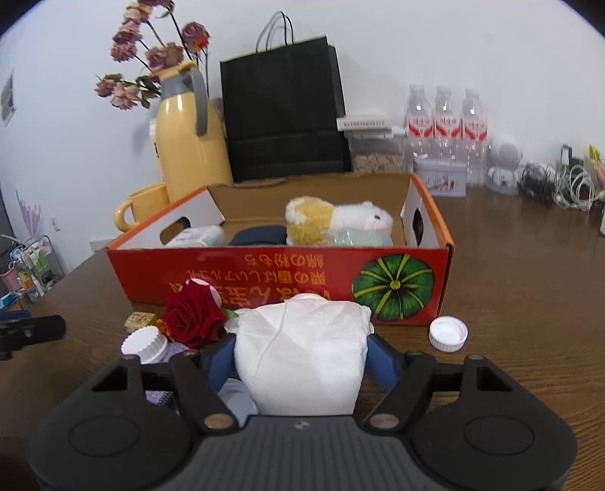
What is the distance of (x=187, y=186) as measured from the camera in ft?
1.600

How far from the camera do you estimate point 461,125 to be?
1.541ft

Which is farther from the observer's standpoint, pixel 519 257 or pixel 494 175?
pixel 494 175

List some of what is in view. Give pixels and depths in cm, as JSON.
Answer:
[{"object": "plush toy", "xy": [333, 220], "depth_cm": 29.3}, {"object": "red cardboard box", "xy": [264, 272], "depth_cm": 21.2}, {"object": "white-capped bottle", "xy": [143, 343], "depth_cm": 19.2}, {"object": "loose white cap", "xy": [448, 334], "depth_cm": 18.4}]

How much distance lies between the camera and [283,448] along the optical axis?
4.8 centimetres

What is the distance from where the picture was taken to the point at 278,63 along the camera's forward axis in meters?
0.457

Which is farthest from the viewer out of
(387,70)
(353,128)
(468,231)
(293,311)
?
(387,70)

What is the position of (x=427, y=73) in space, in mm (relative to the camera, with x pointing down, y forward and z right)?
(-443, 465, 277)

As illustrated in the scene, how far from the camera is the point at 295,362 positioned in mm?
115

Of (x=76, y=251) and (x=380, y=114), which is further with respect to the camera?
(x=76, y=251)

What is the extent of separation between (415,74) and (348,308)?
610 mm

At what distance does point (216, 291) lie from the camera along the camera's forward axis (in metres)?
0.232

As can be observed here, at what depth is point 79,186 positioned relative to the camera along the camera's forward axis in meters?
0.941

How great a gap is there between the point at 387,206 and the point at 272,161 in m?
0.300

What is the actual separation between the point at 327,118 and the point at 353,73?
0.556ft

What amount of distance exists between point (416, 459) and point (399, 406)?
0.020m

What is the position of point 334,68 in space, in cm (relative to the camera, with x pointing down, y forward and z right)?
(-40.9, 45.4, 6.4)

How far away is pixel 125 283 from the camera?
275 mm
